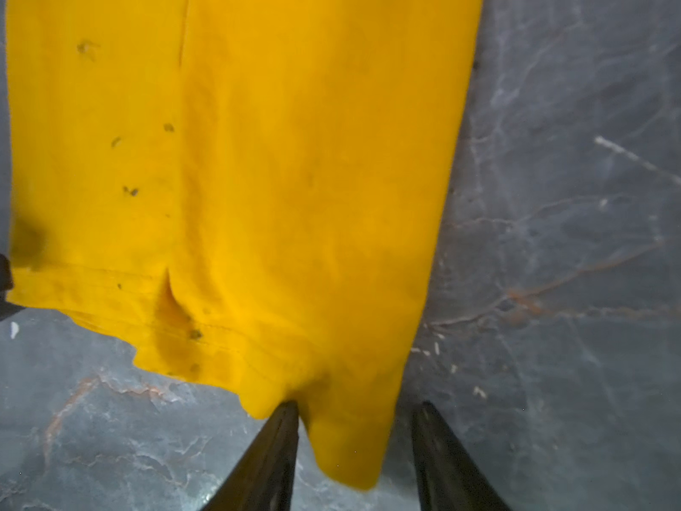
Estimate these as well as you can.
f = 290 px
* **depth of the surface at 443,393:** 4 inches.
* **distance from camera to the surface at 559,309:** 3 inches.
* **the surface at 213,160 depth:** 4 inches.
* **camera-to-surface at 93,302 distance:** 5 inches.
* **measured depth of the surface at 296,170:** 3 inches.
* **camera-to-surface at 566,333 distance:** 3 inches.
